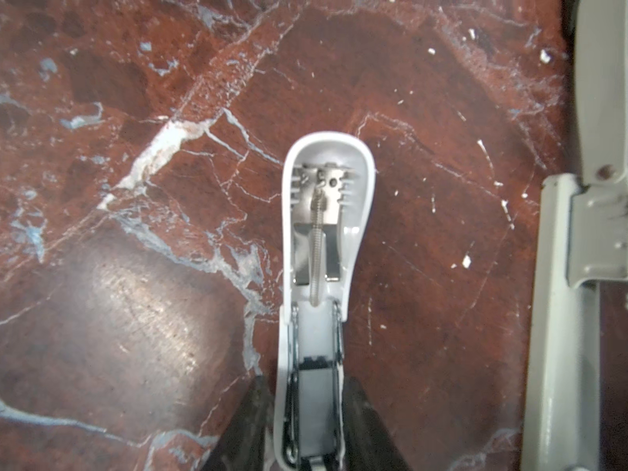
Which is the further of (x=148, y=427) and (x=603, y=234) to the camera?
(x=603, y=234)

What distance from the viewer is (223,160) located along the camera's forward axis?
0.111 meters

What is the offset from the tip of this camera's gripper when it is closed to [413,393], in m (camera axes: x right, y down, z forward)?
(0.048, 0.012, 0.021)

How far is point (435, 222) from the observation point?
125 mm

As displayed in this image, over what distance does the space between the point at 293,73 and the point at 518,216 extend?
125 millimetres

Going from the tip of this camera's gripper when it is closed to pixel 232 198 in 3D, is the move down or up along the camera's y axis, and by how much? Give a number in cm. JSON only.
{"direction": "up", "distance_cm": 6.5}

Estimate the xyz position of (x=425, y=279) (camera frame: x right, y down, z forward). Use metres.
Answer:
(0.050, 0.019, 0.121)

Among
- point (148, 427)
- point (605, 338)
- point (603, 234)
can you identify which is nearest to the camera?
point (148, 427)

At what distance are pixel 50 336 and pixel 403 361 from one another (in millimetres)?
138

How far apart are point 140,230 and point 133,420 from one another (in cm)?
6.6

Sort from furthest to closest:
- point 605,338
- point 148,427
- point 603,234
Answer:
point 605,338, point 603,234, point 148,427

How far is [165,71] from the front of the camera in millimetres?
111

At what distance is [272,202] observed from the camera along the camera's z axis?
11.3cm

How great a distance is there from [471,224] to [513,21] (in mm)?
106

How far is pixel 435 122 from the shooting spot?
13.1 centimetres

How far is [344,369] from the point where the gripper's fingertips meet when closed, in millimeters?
25

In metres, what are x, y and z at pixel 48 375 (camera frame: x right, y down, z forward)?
(-0.096, 0.047, 0.091)

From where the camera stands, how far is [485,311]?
0.125 meters

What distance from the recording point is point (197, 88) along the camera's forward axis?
112 millimetres

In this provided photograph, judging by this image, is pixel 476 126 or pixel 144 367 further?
pixel 476 126

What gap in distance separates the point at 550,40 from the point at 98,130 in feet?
0.738

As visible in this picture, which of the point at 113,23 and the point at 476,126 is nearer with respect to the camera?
the point at 113,23

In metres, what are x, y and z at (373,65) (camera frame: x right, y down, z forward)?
(0.028, -0.076, 0.128)

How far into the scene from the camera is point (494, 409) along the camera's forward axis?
121 millimetres

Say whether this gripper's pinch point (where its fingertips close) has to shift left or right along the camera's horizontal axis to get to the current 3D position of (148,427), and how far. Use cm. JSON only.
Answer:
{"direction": "left", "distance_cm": 5.6}

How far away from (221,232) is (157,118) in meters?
0.052

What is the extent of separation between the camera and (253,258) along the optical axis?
109 millimetres
